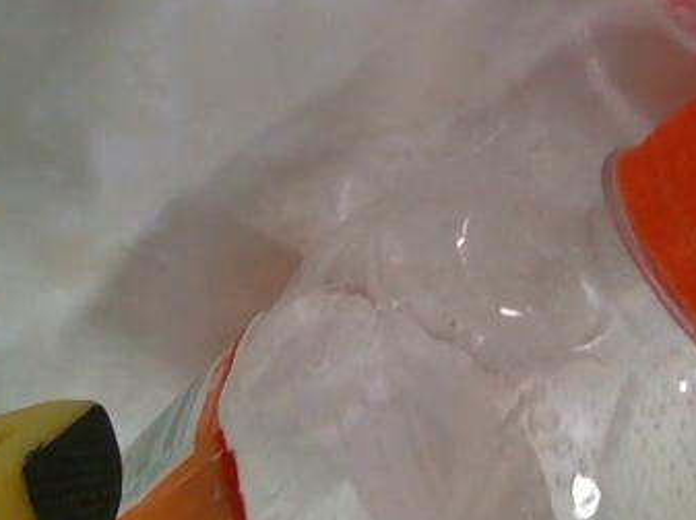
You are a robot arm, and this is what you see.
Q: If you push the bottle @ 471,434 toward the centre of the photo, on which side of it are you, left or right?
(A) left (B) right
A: B
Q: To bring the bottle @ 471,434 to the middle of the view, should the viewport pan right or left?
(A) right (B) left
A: A
